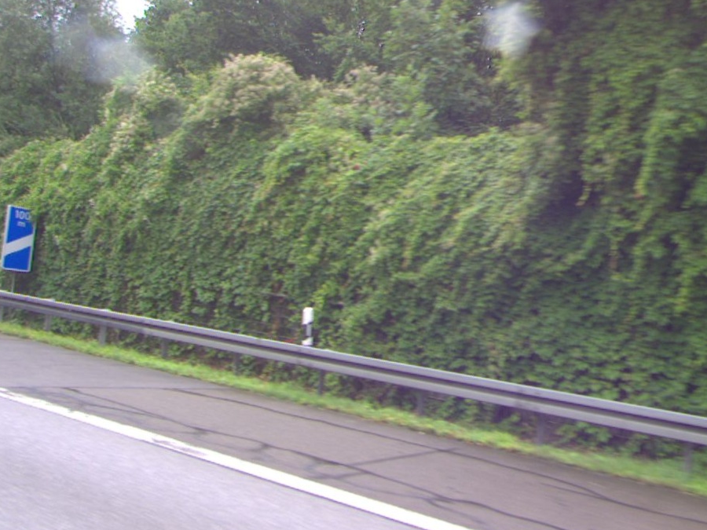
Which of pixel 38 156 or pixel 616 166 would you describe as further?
pixel 38 156

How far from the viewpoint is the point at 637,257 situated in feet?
33.9

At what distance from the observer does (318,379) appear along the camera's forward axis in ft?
49.9

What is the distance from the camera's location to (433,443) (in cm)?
915

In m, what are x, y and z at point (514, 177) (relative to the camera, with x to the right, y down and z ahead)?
(2.53, -1.33, 12.03)

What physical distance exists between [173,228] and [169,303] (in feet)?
5.19

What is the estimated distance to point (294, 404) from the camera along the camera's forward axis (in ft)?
36.3

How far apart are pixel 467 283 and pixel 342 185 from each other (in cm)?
314

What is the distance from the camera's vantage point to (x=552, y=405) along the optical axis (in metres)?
9.50

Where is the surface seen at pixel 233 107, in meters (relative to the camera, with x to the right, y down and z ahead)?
(-2.38, -3.13, 17.07)

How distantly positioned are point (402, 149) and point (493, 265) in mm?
3381

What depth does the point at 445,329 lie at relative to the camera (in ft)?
42.0

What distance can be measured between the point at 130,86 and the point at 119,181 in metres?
2.44

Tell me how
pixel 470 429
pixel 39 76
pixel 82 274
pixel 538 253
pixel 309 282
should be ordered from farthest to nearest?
pixel 39 76
pixel 82 274
pixel 309 282
pixel 538 253
pixel 470 429

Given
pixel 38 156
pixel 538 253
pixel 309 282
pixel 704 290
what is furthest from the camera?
pixel 38 156

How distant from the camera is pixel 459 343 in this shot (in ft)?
41.2

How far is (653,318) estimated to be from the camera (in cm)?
1021

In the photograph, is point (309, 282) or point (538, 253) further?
point (309, 282)

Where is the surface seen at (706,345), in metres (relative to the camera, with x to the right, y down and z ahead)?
(4.68, 1.02, 9.67)

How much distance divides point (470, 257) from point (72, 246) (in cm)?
1163

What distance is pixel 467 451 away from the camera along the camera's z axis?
8.81 metres

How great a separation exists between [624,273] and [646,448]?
2591 millimetres
